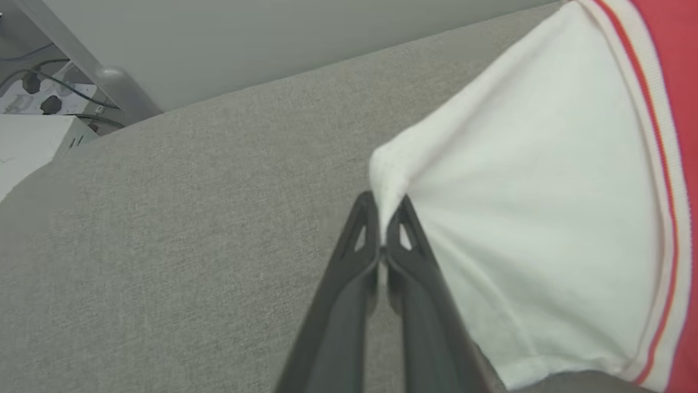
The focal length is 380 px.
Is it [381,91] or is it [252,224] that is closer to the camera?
[252,224]

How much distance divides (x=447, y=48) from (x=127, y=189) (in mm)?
258

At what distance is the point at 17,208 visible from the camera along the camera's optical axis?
0.289m

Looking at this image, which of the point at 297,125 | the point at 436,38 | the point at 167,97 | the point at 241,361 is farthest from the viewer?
the point at 167,97

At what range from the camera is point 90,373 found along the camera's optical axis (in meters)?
0.215

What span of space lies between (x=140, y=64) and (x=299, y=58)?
204 mm

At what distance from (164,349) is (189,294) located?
0.031 metres

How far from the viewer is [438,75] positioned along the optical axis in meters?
0.273

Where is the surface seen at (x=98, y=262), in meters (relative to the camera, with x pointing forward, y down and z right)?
(0.243, 0.041, -0.157)

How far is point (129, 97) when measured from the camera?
51.3 centimetres

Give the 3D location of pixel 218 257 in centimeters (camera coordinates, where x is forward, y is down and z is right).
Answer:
(22.9, 3.6, -7.7)

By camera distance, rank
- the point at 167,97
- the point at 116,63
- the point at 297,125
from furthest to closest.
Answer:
the point at 167,97 → the point at 116,63 → the point at 297,125

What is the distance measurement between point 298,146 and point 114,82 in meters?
0.370

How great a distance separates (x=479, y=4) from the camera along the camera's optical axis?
0.490m

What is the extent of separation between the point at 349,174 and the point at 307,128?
0.168 ft

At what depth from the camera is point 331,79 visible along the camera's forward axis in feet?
0.965

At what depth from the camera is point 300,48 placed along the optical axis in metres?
0.504

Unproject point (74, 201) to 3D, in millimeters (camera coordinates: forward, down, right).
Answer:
(271, 4, -194)

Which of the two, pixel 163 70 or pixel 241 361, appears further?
pixel 163 70

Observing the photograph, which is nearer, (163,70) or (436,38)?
(436,38)

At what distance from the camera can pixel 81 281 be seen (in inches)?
9.46

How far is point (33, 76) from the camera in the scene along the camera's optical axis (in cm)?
75.3

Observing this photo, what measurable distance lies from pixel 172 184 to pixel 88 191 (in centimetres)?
6.8
